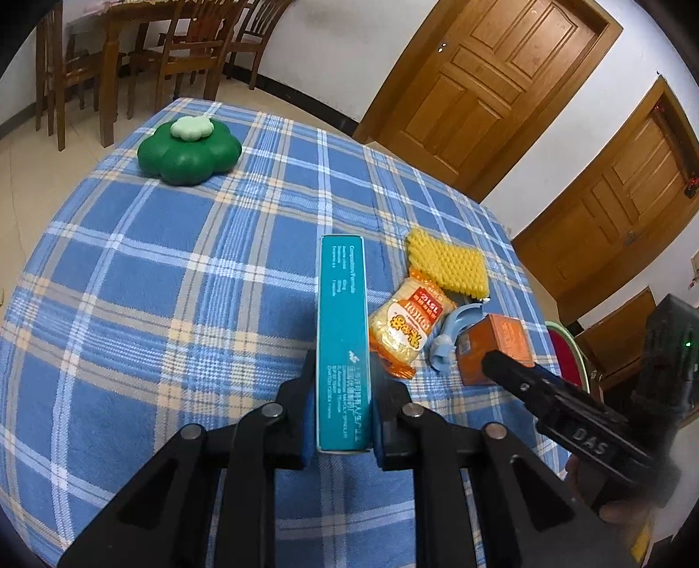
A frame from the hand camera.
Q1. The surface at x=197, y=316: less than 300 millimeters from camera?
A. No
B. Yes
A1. B.

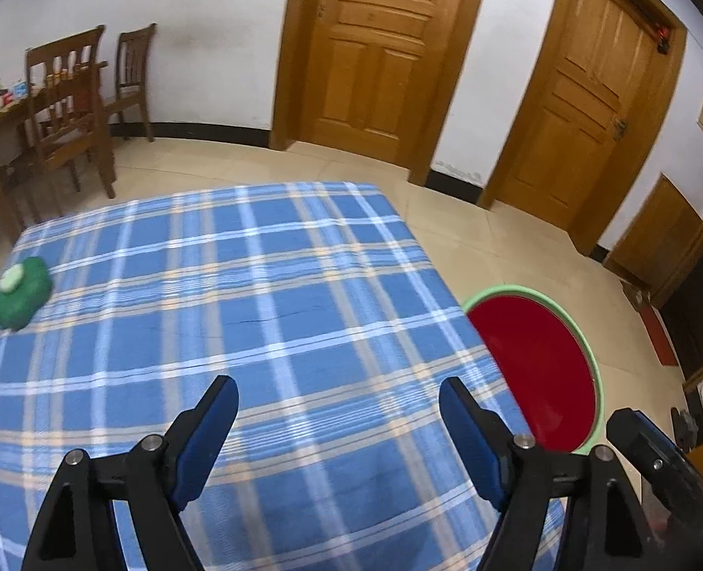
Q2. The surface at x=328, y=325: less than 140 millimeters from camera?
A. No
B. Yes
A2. A.

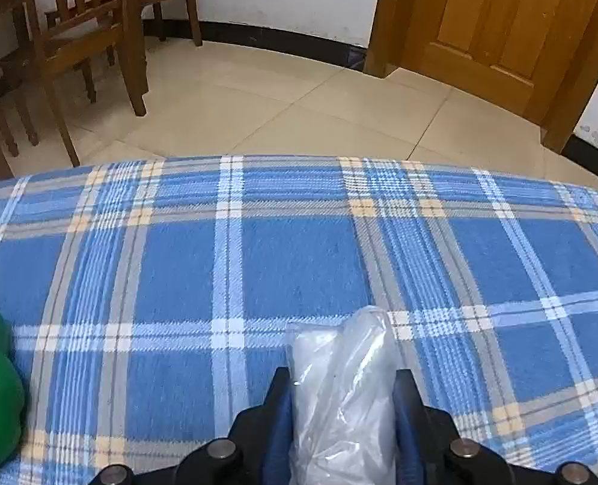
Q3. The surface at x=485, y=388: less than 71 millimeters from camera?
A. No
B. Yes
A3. A.

